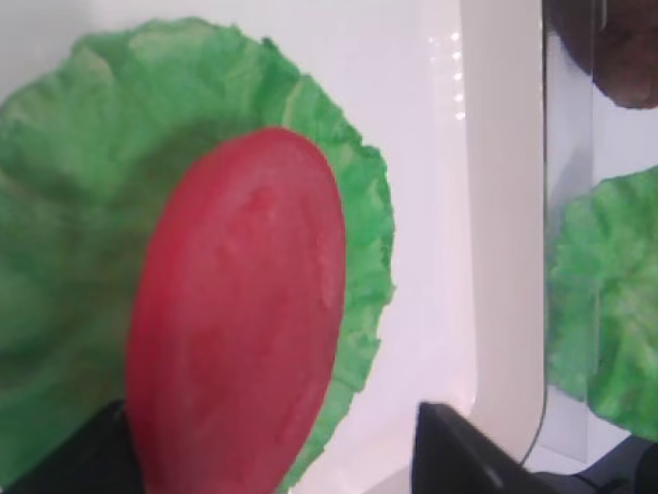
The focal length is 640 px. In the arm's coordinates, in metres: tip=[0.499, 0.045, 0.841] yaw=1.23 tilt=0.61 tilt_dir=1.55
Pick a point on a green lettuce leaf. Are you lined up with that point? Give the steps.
Green lettuce leaf: at (14, 296)
Where the gripper would land if lowered straight down: (269, 418)
Gap right in the picture ≈ -0.038 m
Gap up in the picture ≈ 0.023 m
Picture right, in the arm's axes = (cos(yaw), sin(yaw)) = (cos(1.23), sin(1.23)) = (0.334, 0.942)
Picture up, in the arm's axes = (-sin(yaw), cos(yaw)) = (-0.942, 0.334)
Move = gap right × picture right + gap up × picture up = -0.038 × (0.334, 0.942) + 0.023 × (-0.942, 0.334) = (-0.034, -0.028) m
Target = tip + move = (0.499, 0.045) + (-0.034, -0.028) = (0.465, 0.017) m
Length of the move = √((-0.034)² + (-0.028)²) = 0.044 m
Lined up (within 0.02 m)? 0.044 ≥ 0.02, so no
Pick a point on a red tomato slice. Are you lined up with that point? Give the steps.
Red tomato slice: at (237, 335)
Where the gripper would land if lowered straight down: (269, 418)
Gap right in the picture ≈ -0.008 m
Gap up in the picture ≈ 0.019 m
Picture right, in the arm's axes = (cos(yaw), sin(yaw)) = (cos(1.23), sin(1.23)) = (0.334, 0.942)
Picture up, in the arm's axes = (-sin(yaw), cos(yaw)) = (-0.942, 0.334)
Move = gap right × picture right + gap up × picture up = -0.008 × (0.334, 0.942) + 0.019 × (-0.942, 0.334) = (-0.021, -0.001) m
Target = tip + move = (0.499, 0.045) + (-0.021, -0.001) = (0.478, 0.044) m
Length of the move = √((-0.021)² + (-0.001)²) = 0.021 m
Lined up (within 0.02 m)? 0.021 ≥ 0.02, so no
